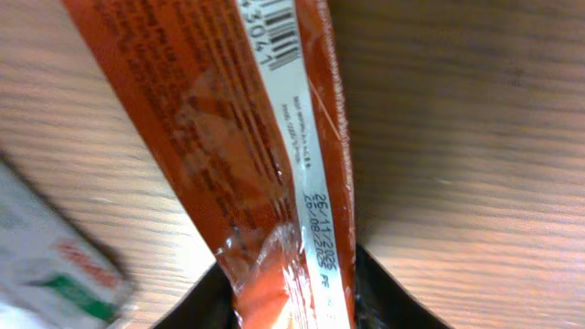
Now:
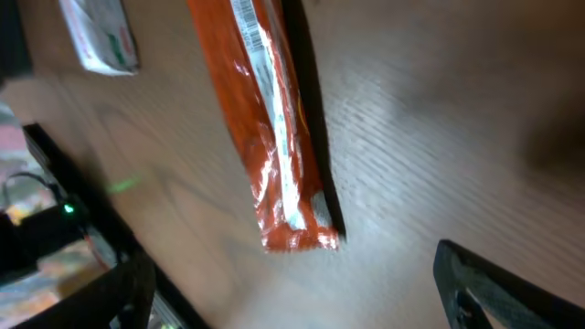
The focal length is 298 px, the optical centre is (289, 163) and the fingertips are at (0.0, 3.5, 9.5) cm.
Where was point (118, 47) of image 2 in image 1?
[84, 292]
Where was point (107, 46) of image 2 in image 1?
[61, 306]
